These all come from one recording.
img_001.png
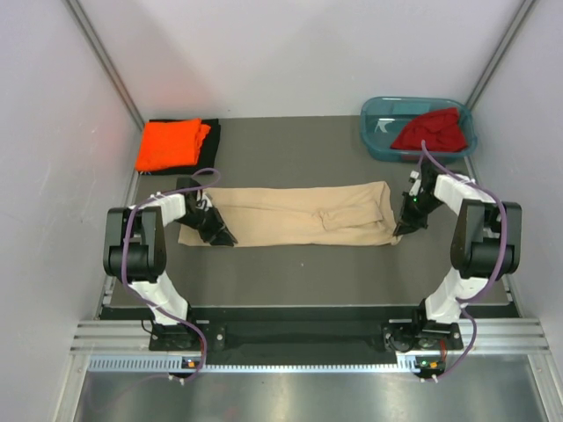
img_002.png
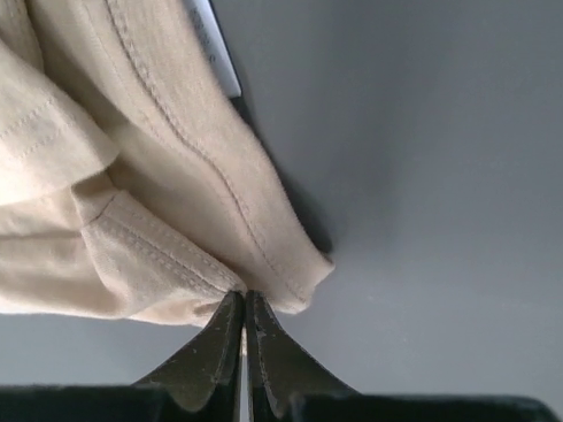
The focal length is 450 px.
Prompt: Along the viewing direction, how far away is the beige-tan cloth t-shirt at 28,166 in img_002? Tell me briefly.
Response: Around 12.8 cm.

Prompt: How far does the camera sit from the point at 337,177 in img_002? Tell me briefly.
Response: 12.8 cm or so.

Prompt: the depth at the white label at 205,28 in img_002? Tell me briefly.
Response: Around 10.6 cm.

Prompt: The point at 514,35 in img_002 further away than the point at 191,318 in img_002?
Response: No

